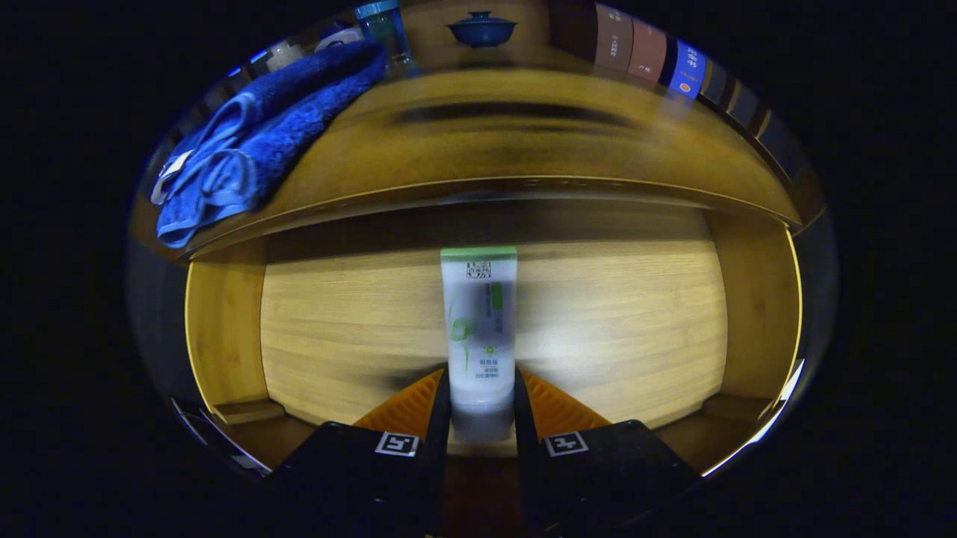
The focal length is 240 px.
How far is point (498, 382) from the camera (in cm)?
11.7
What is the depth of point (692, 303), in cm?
15.3
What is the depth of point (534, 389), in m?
0.115
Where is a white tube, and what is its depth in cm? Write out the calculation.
Location: (479, 329)
Opposite edges: (448, 346), (514, 344)
Size in the image = √((514 − 448)² + (346 − 344)²) = 66 px
True size ≈ 3.3 cm
Depth = focal length × true size ÷ size in the image = 240 × 3.3 ÷ 66 = 12.0 cm
